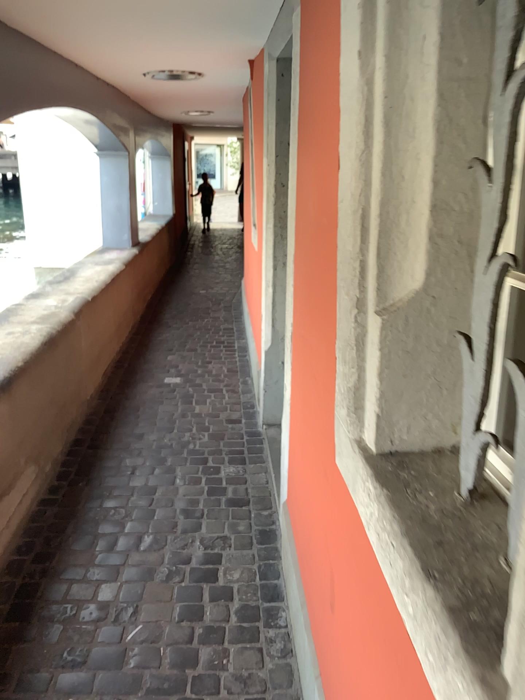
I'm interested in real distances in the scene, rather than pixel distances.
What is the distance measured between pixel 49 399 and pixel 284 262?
130 cm

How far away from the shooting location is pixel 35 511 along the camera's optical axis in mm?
2482

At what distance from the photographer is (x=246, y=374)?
13.5ft

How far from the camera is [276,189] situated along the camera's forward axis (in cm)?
292

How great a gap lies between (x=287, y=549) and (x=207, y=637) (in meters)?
0.49

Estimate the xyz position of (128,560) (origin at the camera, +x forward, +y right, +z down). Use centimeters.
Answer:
(222, -50, 83)

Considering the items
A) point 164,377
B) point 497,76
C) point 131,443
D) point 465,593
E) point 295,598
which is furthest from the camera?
point 164,377

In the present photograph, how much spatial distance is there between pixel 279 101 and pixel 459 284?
6.86 ft

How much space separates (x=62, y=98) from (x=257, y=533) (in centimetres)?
244

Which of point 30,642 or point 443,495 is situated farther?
point 30,642

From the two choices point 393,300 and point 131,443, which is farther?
point 131,443

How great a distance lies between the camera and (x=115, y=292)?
4.35 metres

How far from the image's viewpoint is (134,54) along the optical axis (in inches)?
122

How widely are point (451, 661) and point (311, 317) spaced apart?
0.93 m

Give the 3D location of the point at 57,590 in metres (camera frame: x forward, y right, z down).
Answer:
(2.06, -0.72, 0.87)

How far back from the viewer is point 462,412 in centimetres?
86

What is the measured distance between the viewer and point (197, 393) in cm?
376

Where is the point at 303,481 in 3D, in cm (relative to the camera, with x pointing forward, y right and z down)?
(162, 12, 38)

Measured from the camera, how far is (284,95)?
2.70 m

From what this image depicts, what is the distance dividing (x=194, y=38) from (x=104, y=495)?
2154mm

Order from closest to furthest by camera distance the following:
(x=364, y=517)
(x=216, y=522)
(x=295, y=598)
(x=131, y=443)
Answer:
(x=364, y=517), (x=295, y=598), (x=216, y=522), (x=131, y=443)

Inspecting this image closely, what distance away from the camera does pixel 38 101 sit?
9.01 ft

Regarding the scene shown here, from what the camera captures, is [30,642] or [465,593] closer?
[465,593]
